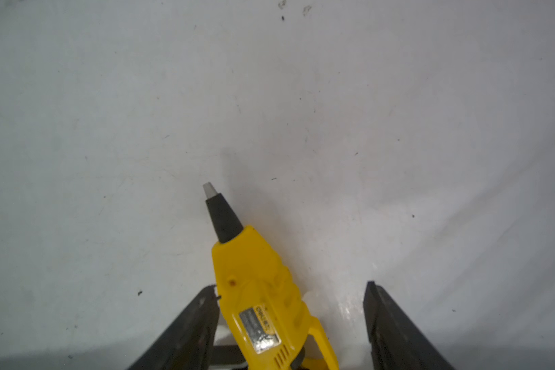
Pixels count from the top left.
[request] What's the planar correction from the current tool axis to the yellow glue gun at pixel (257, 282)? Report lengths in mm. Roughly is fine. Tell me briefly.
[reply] Roughly 17 millimetres left and 1 millimetre up.
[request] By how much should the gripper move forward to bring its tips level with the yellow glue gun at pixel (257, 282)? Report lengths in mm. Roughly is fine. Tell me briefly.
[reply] 7 millimetres or so.
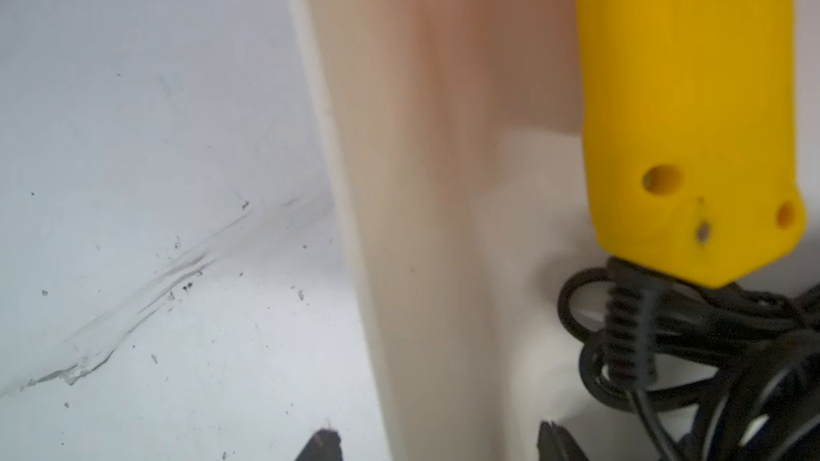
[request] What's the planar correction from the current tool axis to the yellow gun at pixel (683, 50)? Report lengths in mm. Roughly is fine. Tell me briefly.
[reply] Roughly 41 millimetres right and 78 millimetres up.
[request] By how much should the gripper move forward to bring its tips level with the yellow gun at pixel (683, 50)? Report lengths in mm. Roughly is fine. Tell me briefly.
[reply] 8 millimetres or so.
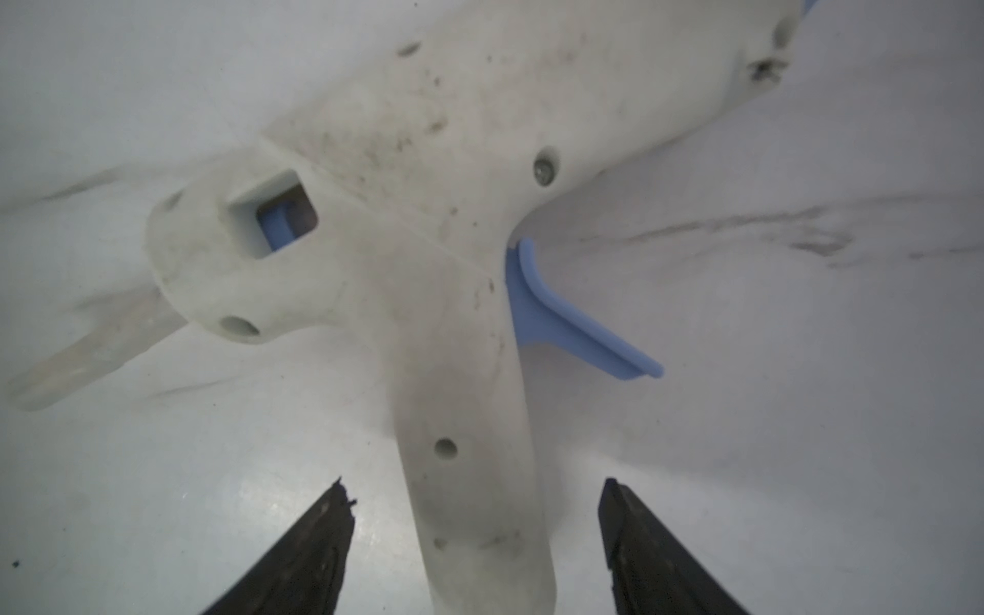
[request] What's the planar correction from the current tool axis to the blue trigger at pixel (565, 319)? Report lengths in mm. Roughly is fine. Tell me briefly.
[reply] Roughly 21 millimetres right and 47 millimetres up.
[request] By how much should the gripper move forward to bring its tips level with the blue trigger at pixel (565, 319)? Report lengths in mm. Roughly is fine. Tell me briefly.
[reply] 14 millimetres or so.
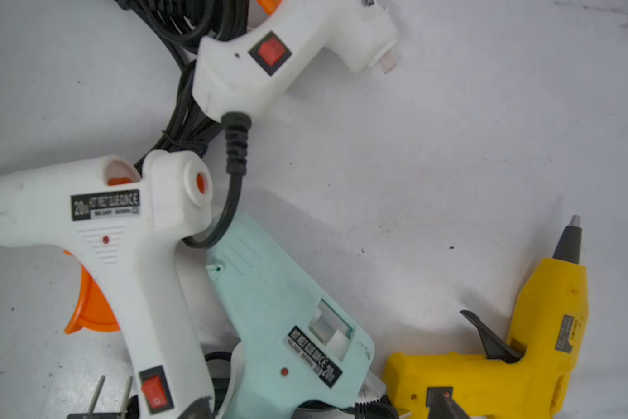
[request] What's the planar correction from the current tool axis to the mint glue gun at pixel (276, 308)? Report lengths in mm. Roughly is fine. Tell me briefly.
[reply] Roughly 22 millimetres left and 4 millimetres up.
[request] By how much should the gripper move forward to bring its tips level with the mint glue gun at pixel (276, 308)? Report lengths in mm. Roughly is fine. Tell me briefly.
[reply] 45 millimetres or so.
